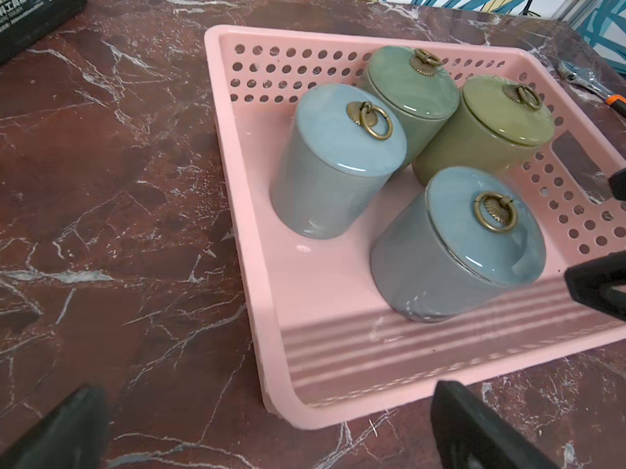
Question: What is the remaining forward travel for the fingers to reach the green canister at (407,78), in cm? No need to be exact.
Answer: 22 centimetres

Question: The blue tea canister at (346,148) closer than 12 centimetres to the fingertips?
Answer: nope

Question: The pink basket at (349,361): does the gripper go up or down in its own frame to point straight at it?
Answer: down

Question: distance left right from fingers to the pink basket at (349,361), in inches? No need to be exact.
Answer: right: 2 inches

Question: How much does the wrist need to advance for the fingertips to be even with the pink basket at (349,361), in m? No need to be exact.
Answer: 0.10 metres

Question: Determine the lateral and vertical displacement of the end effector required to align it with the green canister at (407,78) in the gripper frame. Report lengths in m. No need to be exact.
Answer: right: 0.11 metres, up: 0.05 metres

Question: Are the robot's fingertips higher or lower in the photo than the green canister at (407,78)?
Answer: lower

